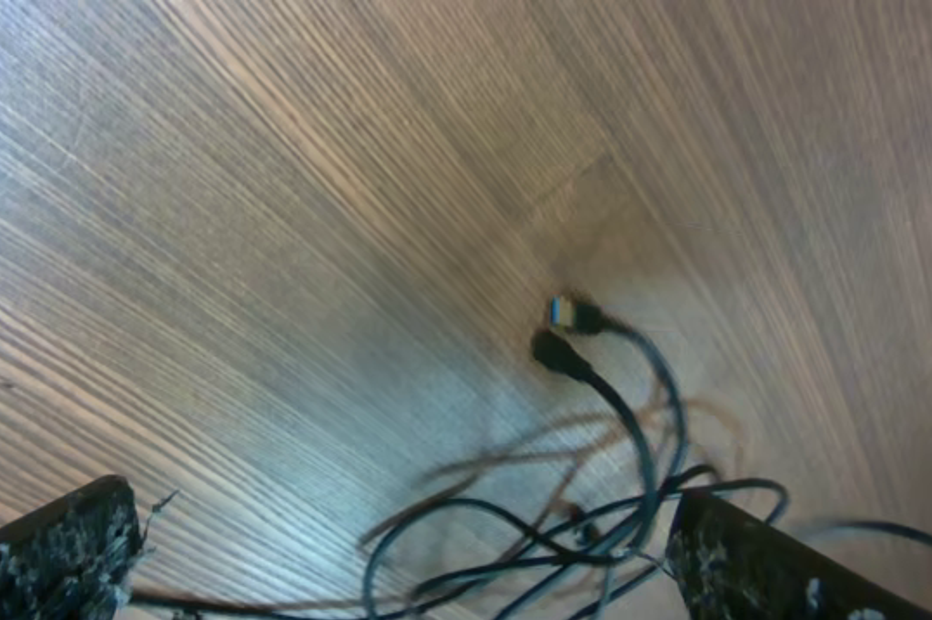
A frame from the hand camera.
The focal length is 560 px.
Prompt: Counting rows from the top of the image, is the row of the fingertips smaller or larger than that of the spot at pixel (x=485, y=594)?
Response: smaller

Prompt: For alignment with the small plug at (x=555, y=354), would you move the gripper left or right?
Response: right

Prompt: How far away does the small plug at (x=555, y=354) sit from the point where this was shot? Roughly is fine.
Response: 288 mm

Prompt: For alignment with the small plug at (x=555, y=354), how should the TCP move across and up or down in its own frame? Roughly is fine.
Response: 74 mm right, then 73 mm down

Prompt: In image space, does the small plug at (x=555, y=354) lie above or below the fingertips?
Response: above

